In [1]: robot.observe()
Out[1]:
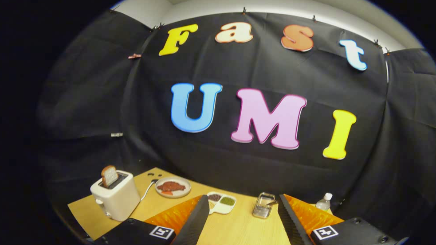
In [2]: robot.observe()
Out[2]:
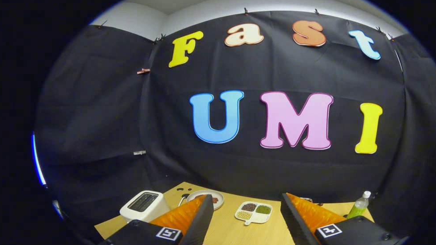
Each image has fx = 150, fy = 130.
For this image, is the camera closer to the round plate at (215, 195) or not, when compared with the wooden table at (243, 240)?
no
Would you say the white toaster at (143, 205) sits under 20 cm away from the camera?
no
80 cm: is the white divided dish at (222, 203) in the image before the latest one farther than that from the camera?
no
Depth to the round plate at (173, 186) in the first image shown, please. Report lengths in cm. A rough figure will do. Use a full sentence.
Looking through the camera, the round plate at (173, 186) in the first image shown is about 69 cm away.
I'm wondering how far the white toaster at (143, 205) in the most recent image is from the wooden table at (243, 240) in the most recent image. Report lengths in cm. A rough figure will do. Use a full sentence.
The distance separating the wooden table at (243, 240) in the most recent image and the white toaster at (143, 205) in the most recent image is roughly 40 cm.
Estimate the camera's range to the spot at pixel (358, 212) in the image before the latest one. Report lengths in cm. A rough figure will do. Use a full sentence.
The spot at pixel (358, 212) in the image before the latest one lies at roughly 44 cm from the camera.
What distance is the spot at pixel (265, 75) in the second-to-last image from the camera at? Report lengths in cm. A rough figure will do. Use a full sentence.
Along the camera's viewing axis, the spot at pixel (265, 75) in the second-to-last image is 69 cm out.
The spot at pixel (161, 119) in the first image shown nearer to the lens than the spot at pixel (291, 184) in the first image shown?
no
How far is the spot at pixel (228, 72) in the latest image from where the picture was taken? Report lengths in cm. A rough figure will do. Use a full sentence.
The spot at pixel (228, 72) in the latest image lies at roughly 76 cm from the camera.
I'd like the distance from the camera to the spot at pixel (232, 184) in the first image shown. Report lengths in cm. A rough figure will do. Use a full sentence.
Along the camera's viewing axis, the spot at pixel (232, 184) in the first image shown is 77 cm out.
